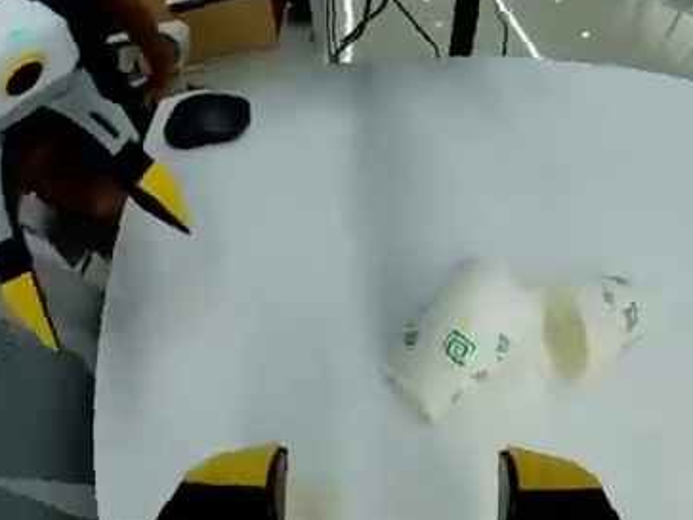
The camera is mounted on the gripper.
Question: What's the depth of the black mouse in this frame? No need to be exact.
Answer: 36 centimetres

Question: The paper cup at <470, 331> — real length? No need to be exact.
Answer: 9 centimetres

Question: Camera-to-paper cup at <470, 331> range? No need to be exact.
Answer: 22 centimetres

